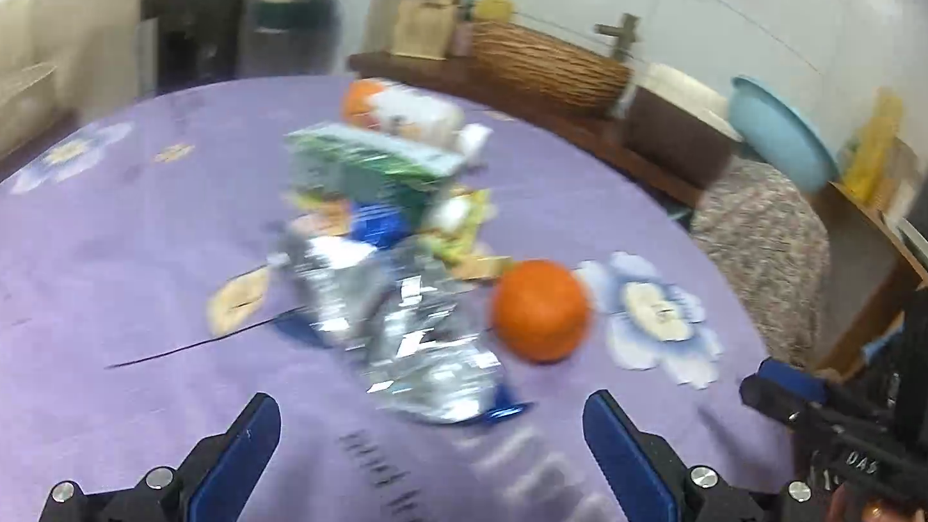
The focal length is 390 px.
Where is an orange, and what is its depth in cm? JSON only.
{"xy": [539, 310], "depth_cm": 19.0}
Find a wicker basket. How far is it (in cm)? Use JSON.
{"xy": [546, 63], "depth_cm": 64.6}
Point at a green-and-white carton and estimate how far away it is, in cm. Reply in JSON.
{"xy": [367, 165], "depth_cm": 24.0}
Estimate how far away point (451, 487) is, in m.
0.150
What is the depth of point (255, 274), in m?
0.213
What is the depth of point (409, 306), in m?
0.167
